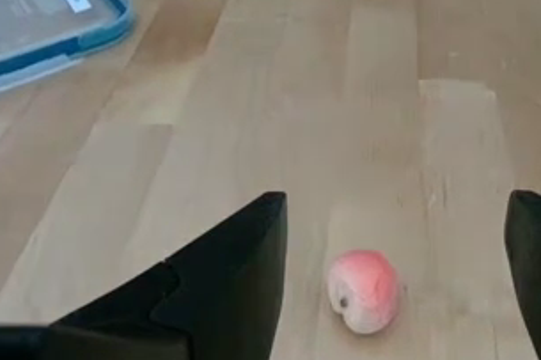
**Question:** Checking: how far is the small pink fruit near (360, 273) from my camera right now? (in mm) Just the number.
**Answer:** 230

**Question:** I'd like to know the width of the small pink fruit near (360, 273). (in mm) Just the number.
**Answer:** 28

